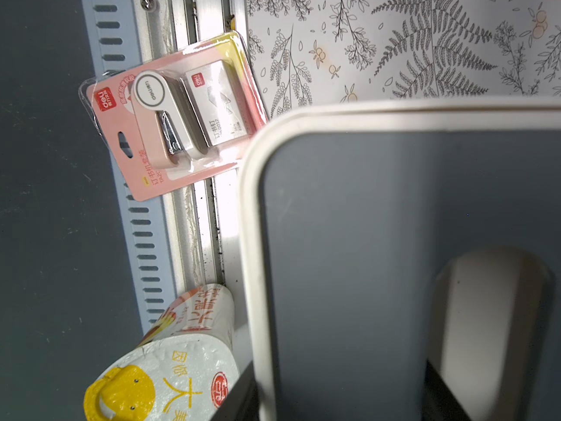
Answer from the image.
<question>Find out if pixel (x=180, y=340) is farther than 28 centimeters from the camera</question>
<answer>no</answer>
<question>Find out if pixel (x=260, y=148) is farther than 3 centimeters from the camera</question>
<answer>yes</answer>
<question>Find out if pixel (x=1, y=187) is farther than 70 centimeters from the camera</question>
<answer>no</answer>
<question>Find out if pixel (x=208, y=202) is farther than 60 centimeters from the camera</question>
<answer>no</answer>
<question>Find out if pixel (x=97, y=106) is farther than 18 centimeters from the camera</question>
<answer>yes</answer>
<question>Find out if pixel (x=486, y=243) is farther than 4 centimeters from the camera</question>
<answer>yes</answer>
